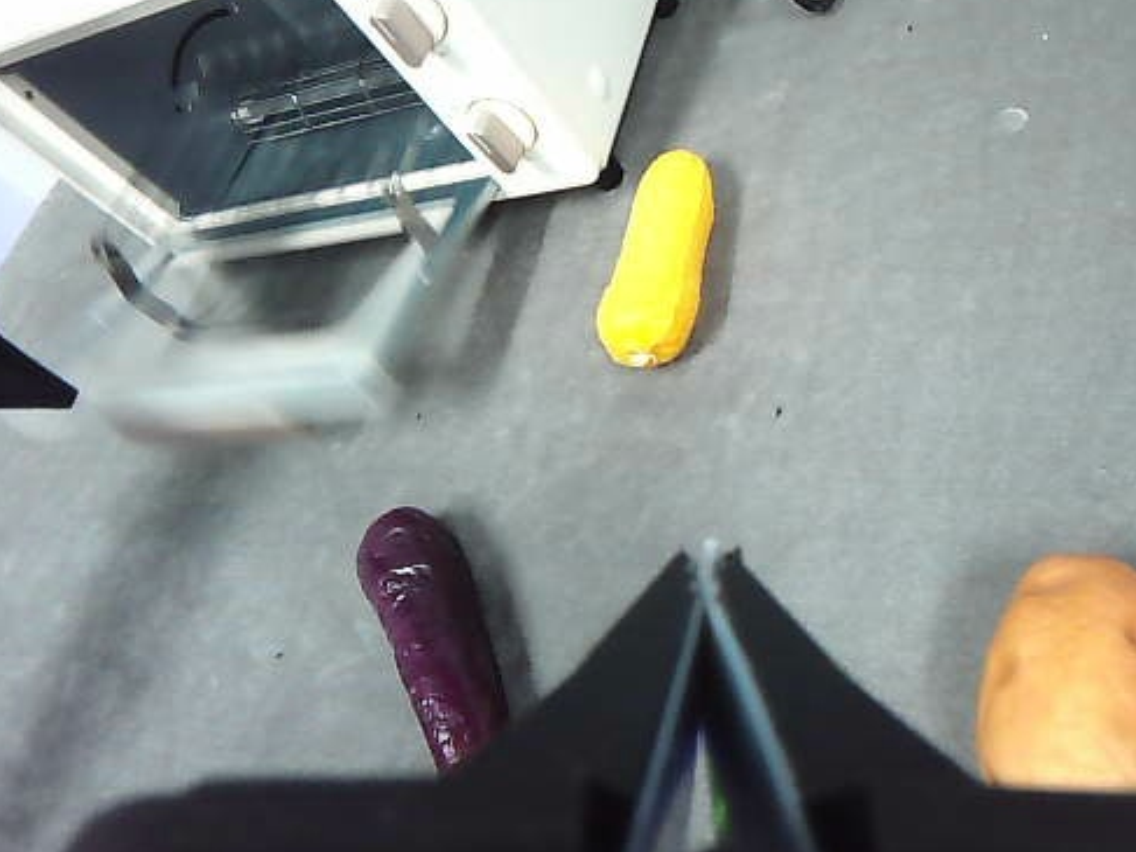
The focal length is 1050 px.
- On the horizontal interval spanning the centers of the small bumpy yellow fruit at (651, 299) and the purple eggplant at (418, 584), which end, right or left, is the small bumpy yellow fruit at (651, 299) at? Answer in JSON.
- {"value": "right"}
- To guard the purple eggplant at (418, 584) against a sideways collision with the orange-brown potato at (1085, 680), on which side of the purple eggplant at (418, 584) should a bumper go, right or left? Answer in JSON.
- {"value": "right"}
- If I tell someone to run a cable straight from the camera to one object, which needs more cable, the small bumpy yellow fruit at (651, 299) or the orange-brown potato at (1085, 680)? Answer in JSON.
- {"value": "the small bumpy yellow fruit"}
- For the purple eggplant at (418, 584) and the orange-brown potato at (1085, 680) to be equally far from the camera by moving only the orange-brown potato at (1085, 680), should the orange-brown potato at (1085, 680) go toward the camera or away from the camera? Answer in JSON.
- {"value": "away from the camera"}
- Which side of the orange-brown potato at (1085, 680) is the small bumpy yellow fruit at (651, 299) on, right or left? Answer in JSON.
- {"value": "left"}
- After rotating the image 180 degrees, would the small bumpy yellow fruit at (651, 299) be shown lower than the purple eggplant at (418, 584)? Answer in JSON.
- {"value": "yes"}
